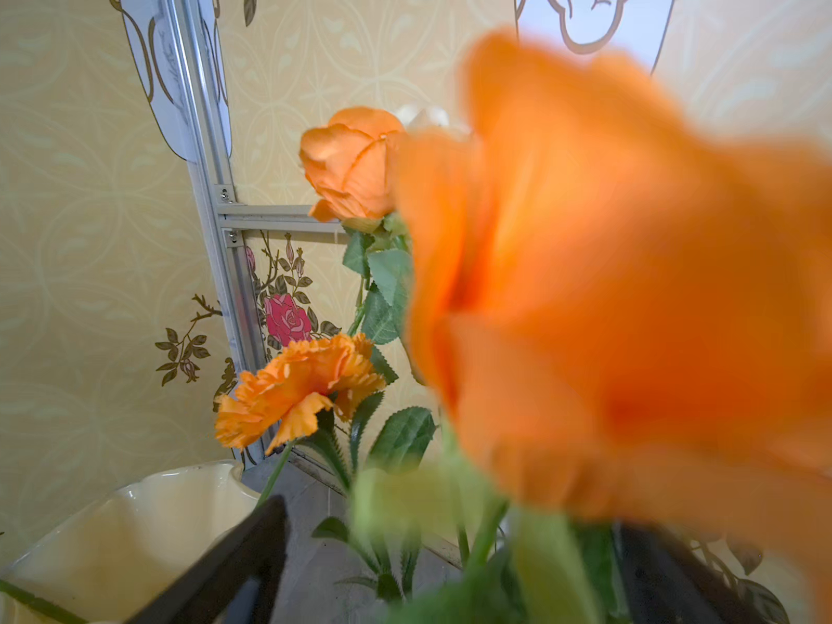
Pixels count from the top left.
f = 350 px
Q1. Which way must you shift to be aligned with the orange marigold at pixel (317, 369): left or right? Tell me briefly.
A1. From what I can see, left.

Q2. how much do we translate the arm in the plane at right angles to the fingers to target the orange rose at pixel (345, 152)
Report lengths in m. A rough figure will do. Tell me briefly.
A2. Roughly 0.05 m left and 0.08 m up.

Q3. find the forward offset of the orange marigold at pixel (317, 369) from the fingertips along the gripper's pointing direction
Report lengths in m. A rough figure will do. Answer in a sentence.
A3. It's 0.06 m.

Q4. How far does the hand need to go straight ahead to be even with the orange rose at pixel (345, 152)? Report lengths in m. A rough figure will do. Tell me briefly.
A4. Roughly 0.13 m ahead of the tips.

